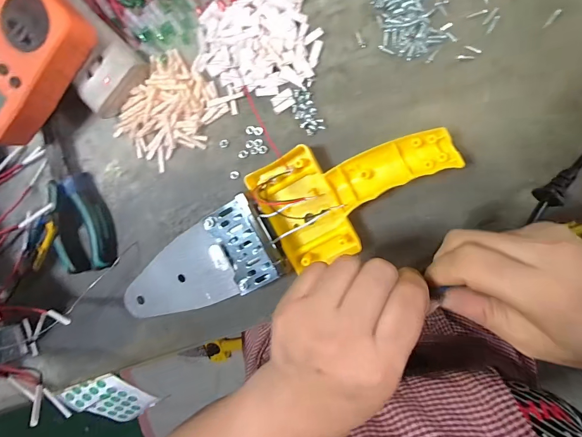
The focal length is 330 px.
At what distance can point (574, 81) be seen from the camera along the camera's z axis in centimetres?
25.3

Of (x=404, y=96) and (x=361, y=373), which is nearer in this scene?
(x=361, y=373)

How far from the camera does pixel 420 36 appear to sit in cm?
26.5

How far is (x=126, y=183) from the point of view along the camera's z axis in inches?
12.48

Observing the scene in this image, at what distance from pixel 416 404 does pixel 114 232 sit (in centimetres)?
30.5

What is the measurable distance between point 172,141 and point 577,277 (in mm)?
302

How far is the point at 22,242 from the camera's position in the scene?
33.2 centimetres

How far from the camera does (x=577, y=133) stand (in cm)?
25.4

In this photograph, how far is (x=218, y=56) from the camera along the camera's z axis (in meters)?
0.285

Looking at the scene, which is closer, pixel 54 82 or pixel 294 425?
pixel 294 425

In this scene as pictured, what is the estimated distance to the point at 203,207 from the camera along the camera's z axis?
309 mm

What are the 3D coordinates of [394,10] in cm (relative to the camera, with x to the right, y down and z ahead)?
(8.4, -16.8, 26.4)

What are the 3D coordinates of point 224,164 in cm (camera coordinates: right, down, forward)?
(-6.2, -5.0, 30.1)

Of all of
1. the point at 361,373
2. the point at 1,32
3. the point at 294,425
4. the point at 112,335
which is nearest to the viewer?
the point at 361,373

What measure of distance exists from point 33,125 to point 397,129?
31.2 cm

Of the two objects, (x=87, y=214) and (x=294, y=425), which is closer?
(x=294, y=425)

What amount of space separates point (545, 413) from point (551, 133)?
20.8 cm

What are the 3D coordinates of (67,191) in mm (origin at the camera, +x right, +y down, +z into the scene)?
(-209, -25, 306)

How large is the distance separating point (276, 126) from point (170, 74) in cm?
10.4

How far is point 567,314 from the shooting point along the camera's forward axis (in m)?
0.151

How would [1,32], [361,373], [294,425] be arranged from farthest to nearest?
[1,32], [294,425], [361,373]

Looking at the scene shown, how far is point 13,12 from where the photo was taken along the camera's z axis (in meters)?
0.248

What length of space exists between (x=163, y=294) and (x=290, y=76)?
227 mm
